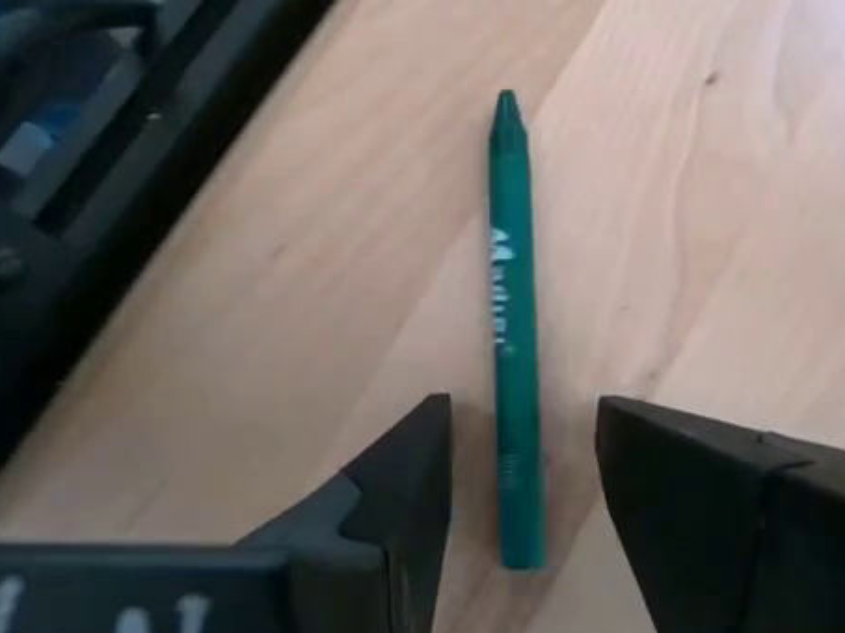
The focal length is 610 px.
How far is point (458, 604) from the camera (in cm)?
10.5
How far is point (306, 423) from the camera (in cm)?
11.0
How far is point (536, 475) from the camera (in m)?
0.103
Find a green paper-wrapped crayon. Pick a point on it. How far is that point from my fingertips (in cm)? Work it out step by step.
Where the fingertips would meet: at (527, 436), depth ≈ 10.9 cm
Green paper-wrapped crayon: at (512, 354), depth ≈ 10.4 cm
Forward = object depth - fingertip depth = 10.4 - 10.9 = -0.5 cm
Right of the fingertips ≈ -0.3 cm
Down from the fingertips ≈ -1.5 cm
Distance = sqrt(forward^2 + right^2 + down^2) = sqrt((-0.5)^2 + (-0.3)^2 + (-1.5)^2) = 1.6 cm
